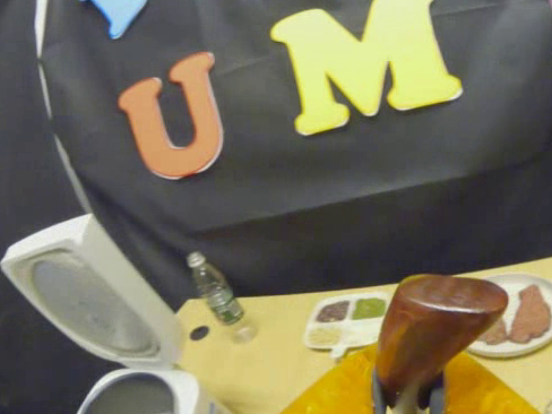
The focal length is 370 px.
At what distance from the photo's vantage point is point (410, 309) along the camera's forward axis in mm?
82

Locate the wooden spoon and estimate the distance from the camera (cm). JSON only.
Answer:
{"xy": [432, 331], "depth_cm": 7.9}

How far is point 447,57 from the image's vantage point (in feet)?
2.039

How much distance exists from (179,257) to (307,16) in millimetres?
760

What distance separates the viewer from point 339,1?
66.1 cm

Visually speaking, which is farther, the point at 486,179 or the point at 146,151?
the point at 146,151

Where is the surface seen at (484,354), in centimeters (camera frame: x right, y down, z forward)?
(28.1, 24.9, 42.1)

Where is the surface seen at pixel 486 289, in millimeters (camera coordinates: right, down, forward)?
(52, 25, 79)

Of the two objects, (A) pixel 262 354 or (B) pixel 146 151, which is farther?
(B) pixel 146 151

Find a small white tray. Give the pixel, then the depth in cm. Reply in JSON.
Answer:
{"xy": [347, 320], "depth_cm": 63.6}

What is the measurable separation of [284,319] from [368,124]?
0.497 m

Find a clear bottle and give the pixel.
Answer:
(217, 290)

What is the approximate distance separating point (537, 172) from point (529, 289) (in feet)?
0.998

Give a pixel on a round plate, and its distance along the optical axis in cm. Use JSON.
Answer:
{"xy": [520, 316], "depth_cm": 44.9}

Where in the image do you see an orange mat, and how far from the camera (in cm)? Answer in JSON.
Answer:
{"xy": [339, 406], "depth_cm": 9.3}

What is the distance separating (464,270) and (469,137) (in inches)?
14.07

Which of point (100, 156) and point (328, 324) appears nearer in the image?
point (328, 324)

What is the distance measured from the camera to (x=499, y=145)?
628mm

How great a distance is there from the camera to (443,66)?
63.2 centimetres

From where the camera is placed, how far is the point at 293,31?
2.360ft

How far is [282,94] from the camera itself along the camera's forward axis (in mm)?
771

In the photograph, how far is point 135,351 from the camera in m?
0.445
